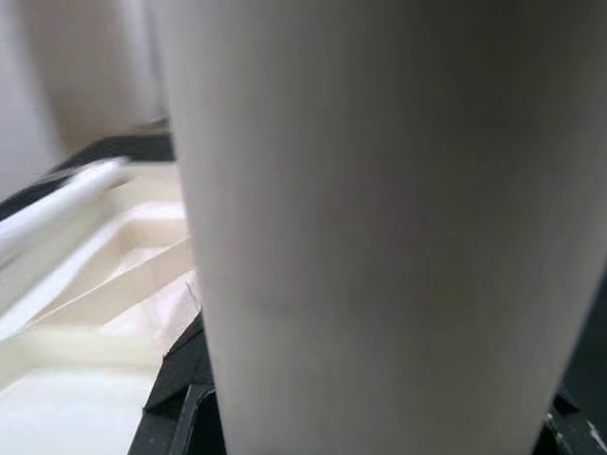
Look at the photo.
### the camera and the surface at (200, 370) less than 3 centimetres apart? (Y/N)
N

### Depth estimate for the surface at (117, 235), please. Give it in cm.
Roughly 39.2 centimetres.

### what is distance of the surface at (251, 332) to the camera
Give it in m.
Close to 0.062 metres.

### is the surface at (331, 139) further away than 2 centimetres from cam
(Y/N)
Y

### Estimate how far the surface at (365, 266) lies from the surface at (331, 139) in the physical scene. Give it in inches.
Straight line: 0.7 inches.

